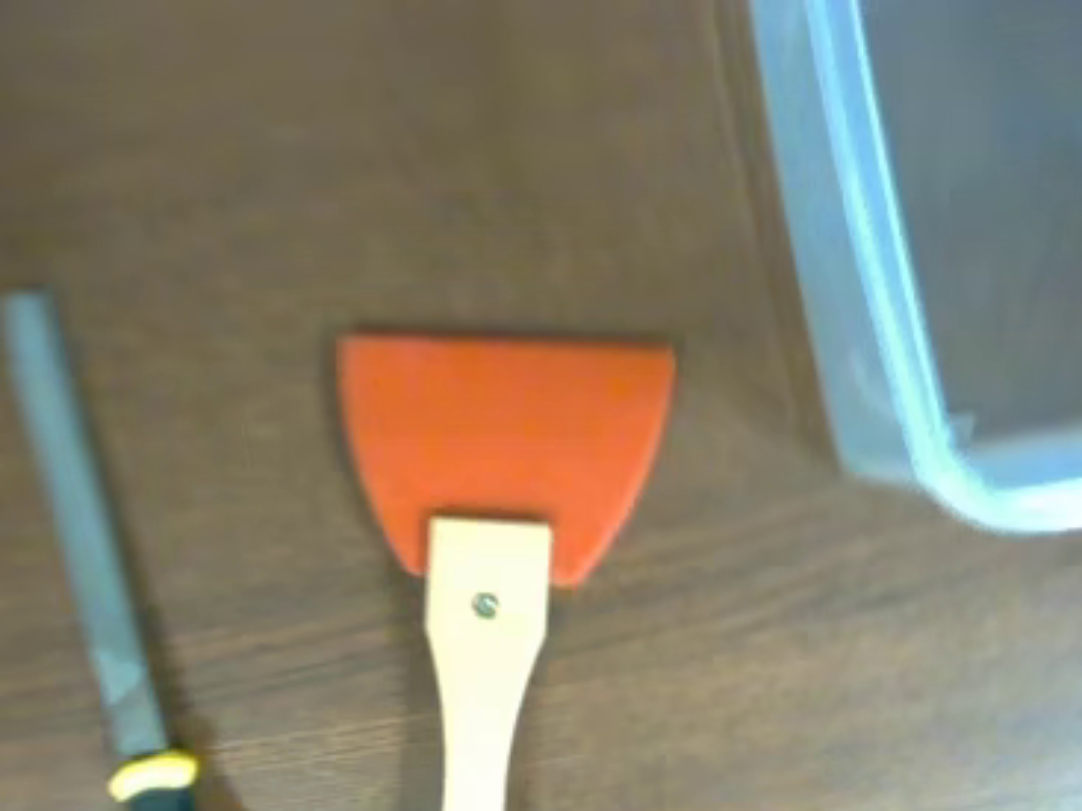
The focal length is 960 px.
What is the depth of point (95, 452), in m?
0.30
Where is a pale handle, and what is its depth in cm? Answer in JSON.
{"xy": [484, 573], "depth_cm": 27.1}
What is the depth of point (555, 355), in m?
0.28
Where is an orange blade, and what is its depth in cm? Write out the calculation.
Location: (499, 426)
Endpoints: (355, 452), (647, 467)
Size in pixels = sqrt((647 - 355)^2 + (467 - 452)^2) = 292 px
Real size: about 8.5 cm
Depth = focal length * real size / size in pixels = 960 * 8.5 / 292 = 27.9 cm
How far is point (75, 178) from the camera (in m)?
0.30
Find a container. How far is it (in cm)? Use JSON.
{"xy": [1074, 172], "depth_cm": 26.0}
